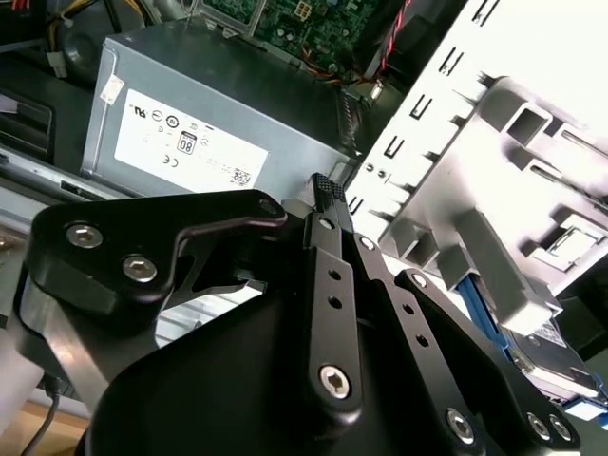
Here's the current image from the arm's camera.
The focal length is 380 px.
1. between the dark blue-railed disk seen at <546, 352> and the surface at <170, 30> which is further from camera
The dark blue-railed disk seen at <546, 352>.
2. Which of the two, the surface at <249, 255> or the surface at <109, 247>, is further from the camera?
The surface at <249, 255>.
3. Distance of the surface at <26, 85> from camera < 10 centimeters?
No.
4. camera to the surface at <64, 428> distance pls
91.1 centimeters.
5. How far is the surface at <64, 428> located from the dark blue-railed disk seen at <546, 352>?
106.4 centimeters.
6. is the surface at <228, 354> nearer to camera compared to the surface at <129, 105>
Yes.
